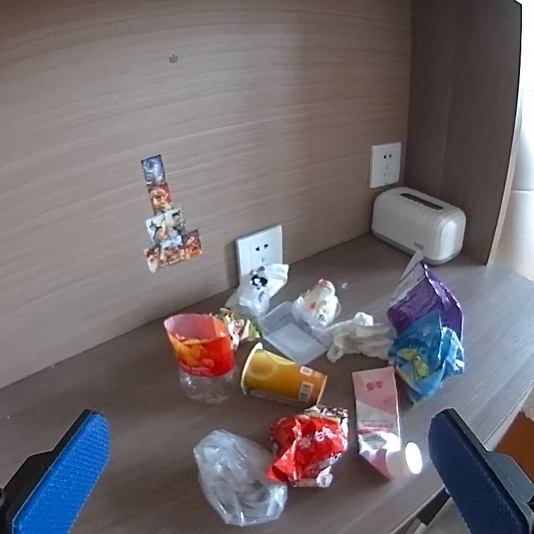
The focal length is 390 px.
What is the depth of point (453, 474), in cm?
9.0
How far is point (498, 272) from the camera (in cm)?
64.9
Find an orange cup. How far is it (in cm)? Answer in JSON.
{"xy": [269, 376], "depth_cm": 43.3}
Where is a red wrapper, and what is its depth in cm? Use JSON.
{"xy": [311, 438], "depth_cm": 34.7}
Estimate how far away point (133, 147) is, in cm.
43.7
